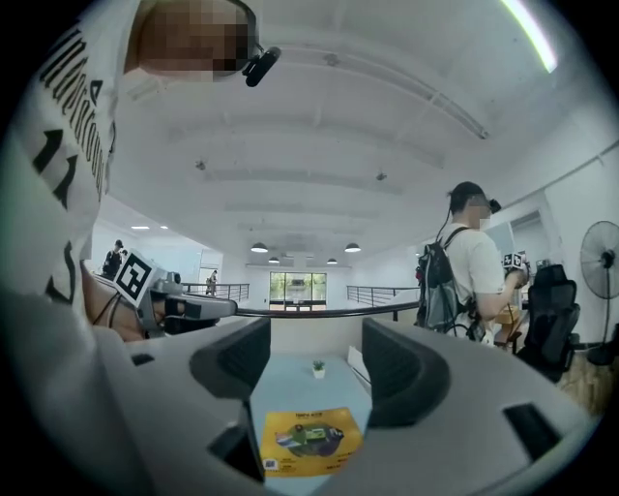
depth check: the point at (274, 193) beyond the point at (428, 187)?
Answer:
Yep.
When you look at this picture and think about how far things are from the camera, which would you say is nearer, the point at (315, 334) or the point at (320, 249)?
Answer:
It's the point at (315, 334).
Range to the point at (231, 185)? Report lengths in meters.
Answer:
Looks like 3.54 m.
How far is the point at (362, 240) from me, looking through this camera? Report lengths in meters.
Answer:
6.82 m.
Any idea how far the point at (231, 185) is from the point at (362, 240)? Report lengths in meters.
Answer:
approx 5.83 m
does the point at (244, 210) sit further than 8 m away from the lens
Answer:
Nope.
